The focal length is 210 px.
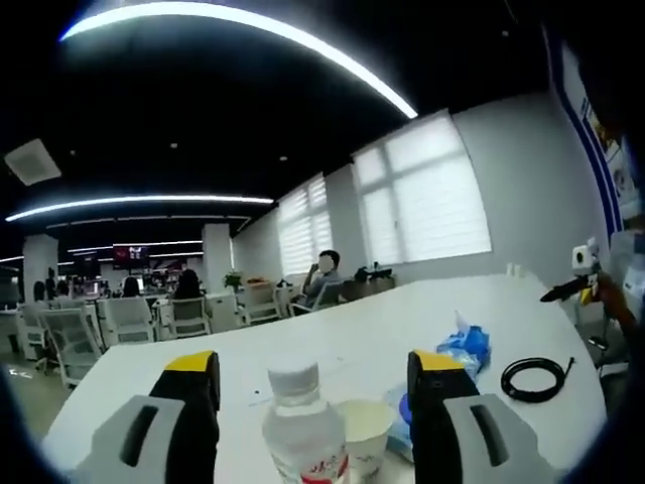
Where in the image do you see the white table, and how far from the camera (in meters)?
(403,318), 0.762 meters

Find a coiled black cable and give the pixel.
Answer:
[534, 378]

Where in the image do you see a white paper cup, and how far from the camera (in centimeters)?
(365, 433), 14.0 centimeters

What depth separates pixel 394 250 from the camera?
8.887 ft

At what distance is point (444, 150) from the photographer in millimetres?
1978

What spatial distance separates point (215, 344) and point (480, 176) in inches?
103.03

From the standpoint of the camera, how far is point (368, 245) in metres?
3.059

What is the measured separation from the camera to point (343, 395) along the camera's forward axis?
12.86 inches

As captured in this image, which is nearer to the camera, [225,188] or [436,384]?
[436,384]

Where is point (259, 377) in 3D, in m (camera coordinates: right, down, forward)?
(-0.136, 0.283, 0.425)

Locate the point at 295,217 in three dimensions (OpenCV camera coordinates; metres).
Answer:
(-0.475, -0.808, 4.469)

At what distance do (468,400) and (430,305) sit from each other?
0.956 m

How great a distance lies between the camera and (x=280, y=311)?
3.121 meters

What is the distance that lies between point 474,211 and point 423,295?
1464 millimetres

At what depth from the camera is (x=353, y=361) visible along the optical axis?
473mm

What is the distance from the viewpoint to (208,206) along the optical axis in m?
4.678

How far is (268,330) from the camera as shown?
84.4 cm

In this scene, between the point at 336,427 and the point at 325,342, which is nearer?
the point at 336,427

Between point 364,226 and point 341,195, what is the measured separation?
0.726 m

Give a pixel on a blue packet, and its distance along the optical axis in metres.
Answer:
(466,346), 0.312 metres

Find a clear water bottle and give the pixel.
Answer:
[302,429]

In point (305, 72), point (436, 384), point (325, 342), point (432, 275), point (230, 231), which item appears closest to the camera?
point (436, 384)
